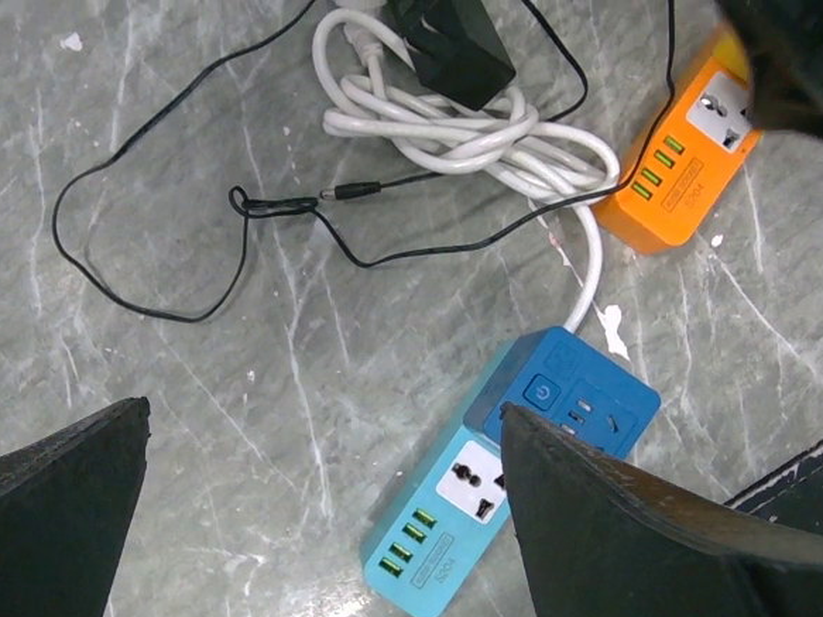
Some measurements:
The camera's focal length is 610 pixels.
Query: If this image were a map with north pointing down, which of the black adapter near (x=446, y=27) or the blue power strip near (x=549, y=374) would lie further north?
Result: The blue power strip
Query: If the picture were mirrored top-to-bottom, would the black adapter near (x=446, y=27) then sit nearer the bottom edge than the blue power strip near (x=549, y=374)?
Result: Yes
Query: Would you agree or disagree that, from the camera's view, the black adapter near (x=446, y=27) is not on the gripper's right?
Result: Disagree
